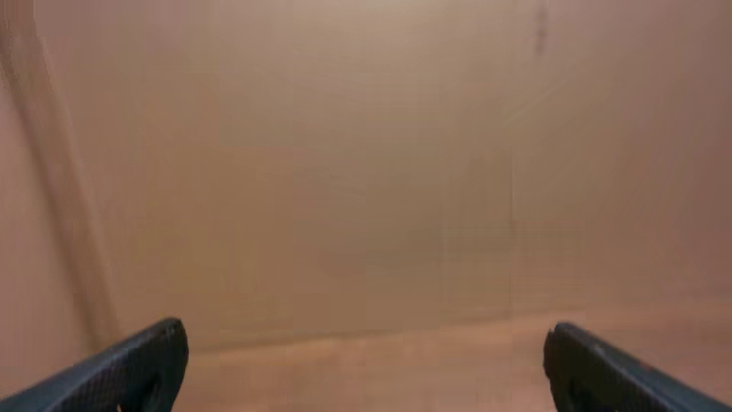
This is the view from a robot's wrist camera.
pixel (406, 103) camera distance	67 centimetres.
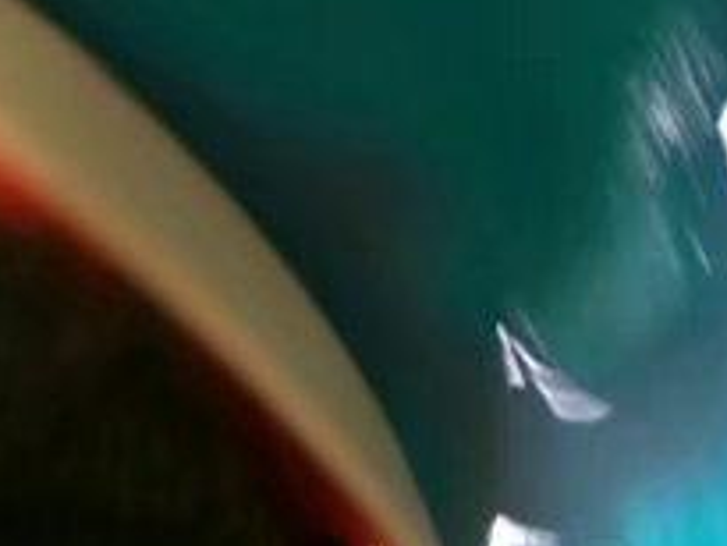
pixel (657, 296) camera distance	10 centimetres.
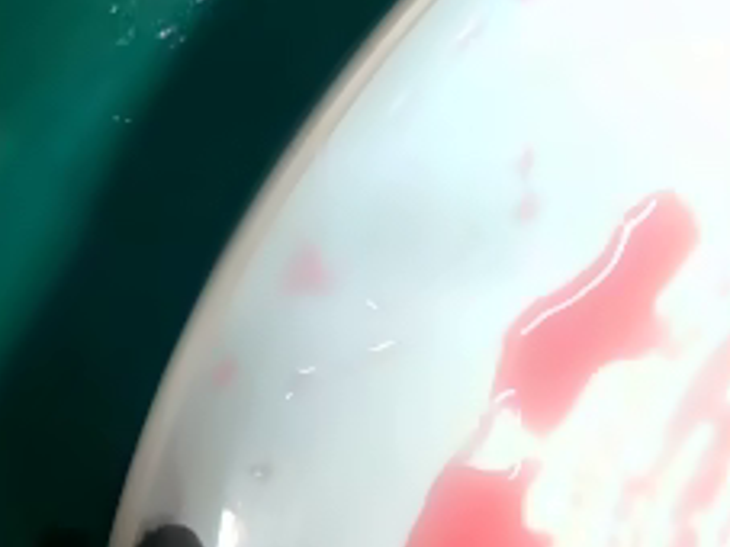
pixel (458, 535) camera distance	11 centimetres.
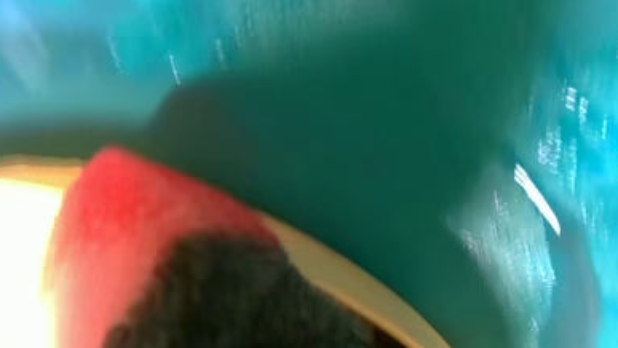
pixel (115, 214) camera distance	10 centimetres.
